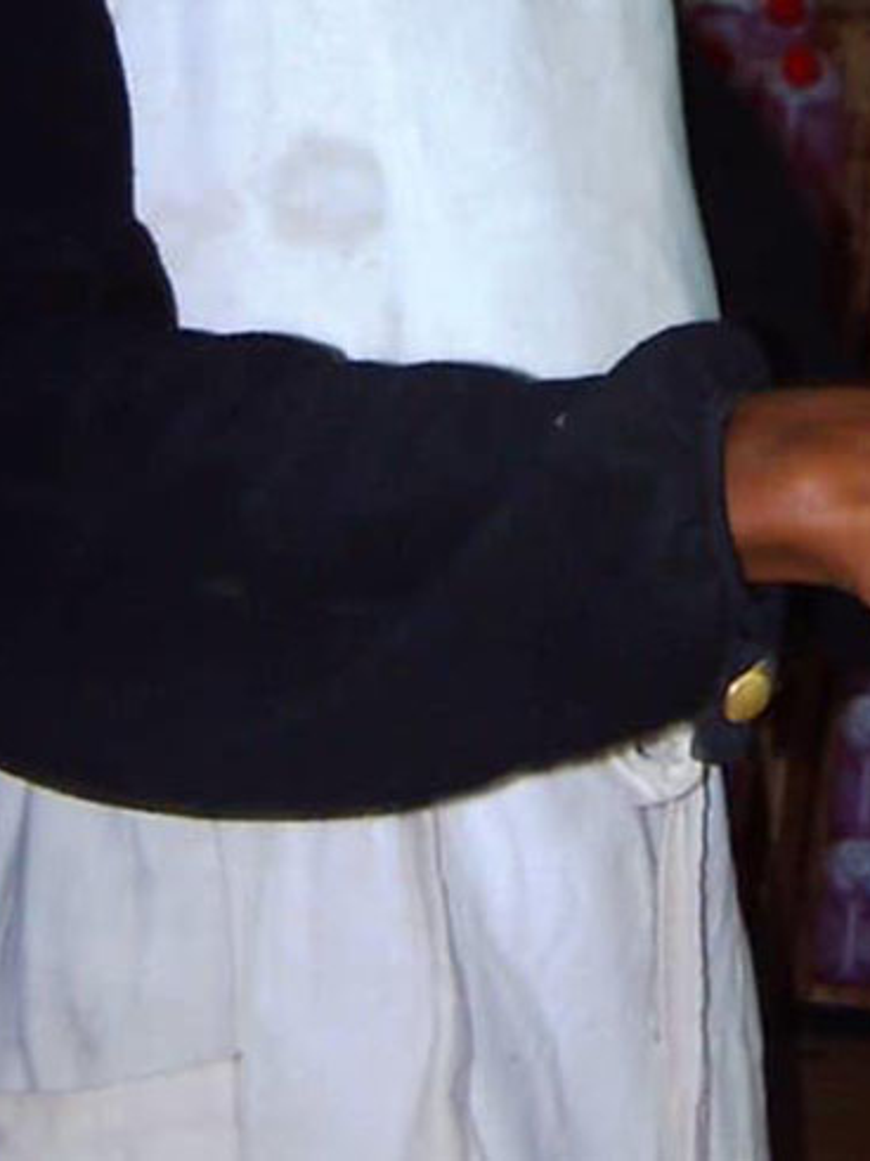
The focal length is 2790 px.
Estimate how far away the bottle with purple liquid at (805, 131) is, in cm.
280.3
